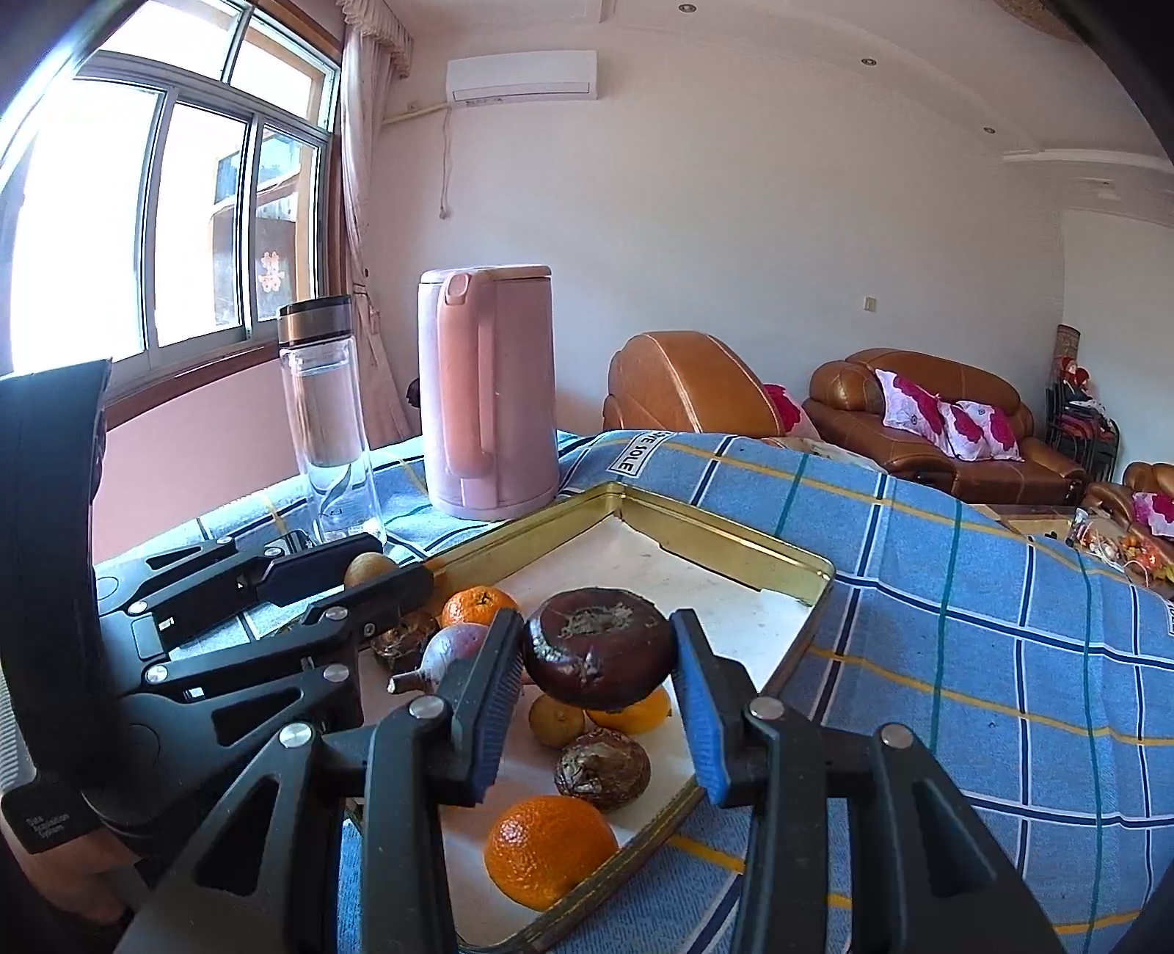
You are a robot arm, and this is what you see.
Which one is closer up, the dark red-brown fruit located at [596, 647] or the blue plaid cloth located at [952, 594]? The dark red-brown fruit
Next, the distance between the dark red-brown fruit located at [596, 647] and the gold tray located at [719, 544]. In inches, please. About 9.3 inches
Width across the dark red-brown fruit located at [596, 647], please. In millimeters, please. About 36 millimeters
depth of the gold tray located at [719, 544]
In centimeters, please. About 31.6 centimeters
